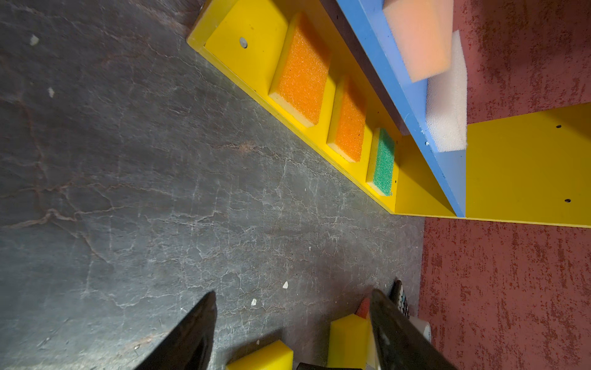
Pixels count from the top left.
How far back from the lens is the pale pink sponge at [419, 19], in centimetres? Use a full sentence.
Measured from the camera, the pale pink sponge at [419, 19] is 14.7 centimetres away.
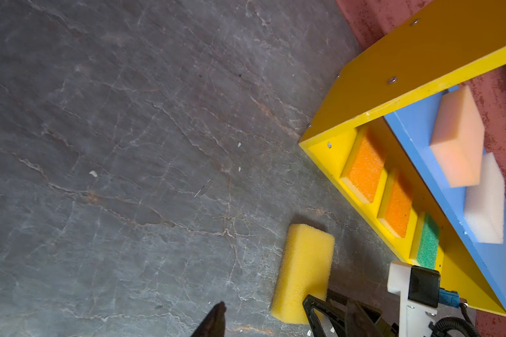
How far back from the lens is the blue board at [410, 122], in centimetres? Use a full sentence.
Measured from the camera, the blue board at [410, 122] is 23.8 centimetres away.
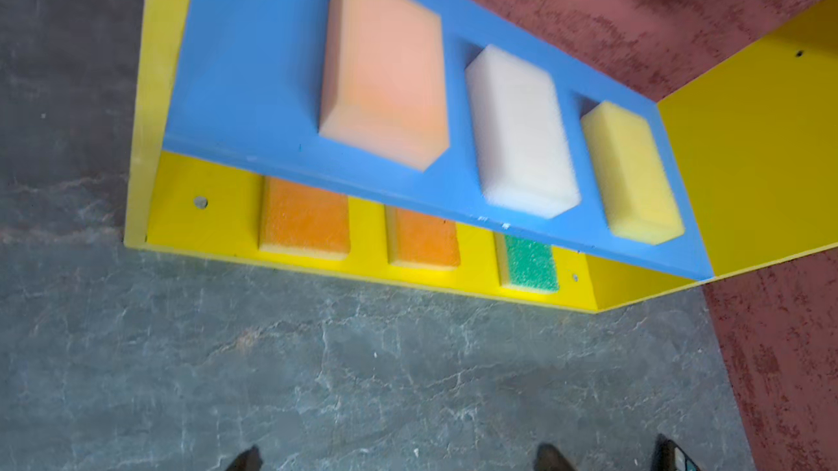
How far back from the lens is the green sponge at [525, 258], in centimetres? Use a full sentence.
Measured from the camera, the green sponge at [525, 258] is 46.8 centimetres away.
